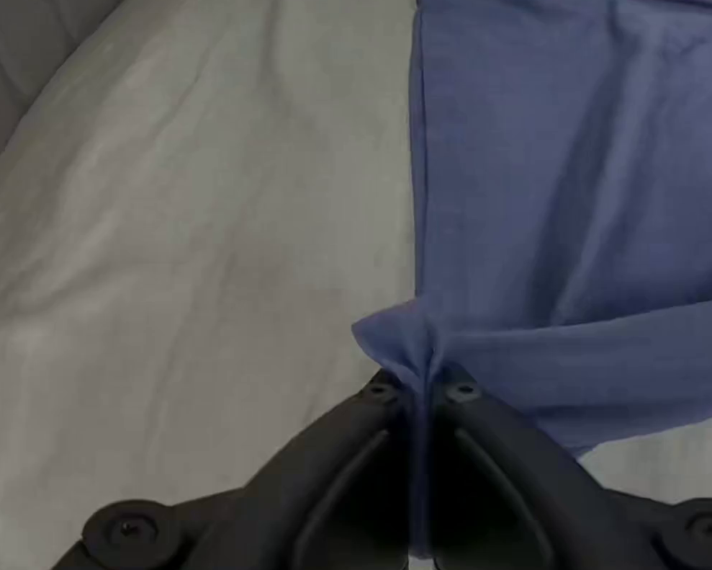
estimated 3D distance, pixel x=470, y=231 to pixel x=589, y=117: 123 mm
pixel x=625, y=65 distance to camera: 231 mm
nearer item, pixel x=140, y=465 vs pixel x=602, y=101: pixel x=140, y=465
dist pixel x=429, y=492 to pixel x=508, y=192: 171 mm
more distant of pixel x=508, y=192 / pixel x=429, y=492: pixel x=508, y=192
pixel x=470, y=231 camera range: 210 mm
distance between pixel x=602, y=101 and pixel x=140, y=465: 362 mm
